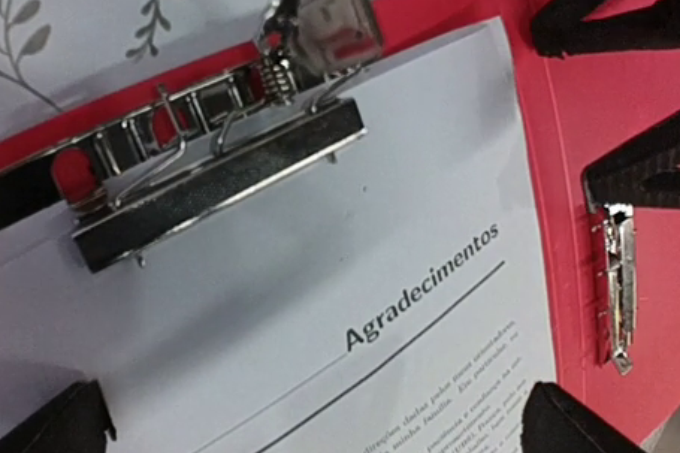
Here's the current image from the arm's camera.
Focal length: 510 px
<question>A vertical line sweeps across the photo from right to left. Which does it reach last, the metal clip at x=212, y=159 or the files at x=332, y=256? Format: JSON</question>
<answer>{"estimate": "the metal clip"}</answer>
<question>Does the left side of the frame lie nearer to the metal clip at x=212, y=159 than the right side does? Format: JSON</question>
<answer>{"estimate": "yes"}</answer>
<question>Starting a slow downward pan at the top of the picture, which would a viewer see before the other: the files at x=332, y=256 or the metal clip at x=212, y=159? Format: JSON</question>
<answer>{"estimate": "the metal clip"}</answer>
